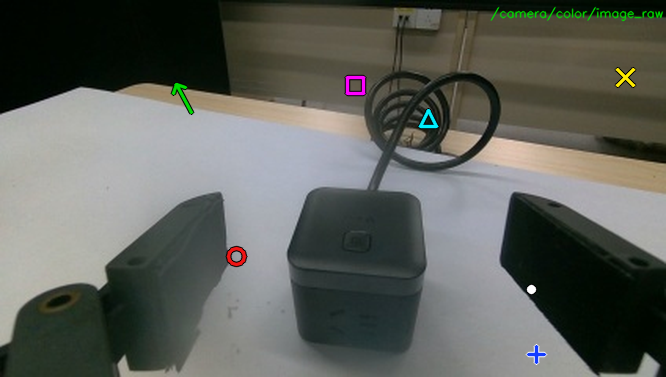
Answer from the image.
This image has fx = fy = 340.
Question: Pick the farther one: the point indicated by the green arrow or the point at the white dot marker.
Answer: the point indicated by the green arrow

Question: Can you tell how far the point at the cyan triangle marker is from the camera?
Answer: approx. 14.5 inches

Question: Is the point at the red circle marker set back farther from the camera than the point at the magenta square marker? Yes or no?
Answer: no

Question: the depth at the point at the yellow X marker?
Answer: approx. 43.8 inches

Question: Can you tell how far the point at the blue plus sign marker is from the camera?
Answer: approx. 6.5 inches

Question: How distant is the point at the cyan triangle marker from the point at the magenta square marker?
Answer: approx. 45.6 inches

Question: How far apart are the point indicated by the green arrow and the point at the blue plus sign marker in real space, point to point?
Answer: approx. 45.2 inches

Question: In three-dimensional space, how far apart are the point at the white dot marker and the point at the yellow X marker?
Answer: approx. 56.0 inches

